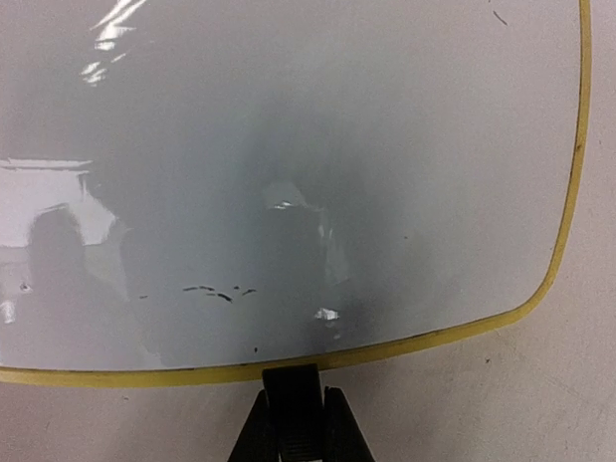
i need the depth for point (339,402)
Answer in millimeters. 80 millimeters
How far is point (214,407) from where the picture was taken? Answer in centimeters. 10.3 centimeters
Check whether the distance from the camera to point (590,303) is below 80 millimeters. no
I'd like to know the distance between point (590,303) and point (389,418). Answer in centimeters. 10.1 centimeters
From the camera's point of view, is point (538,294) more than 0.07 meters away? yes
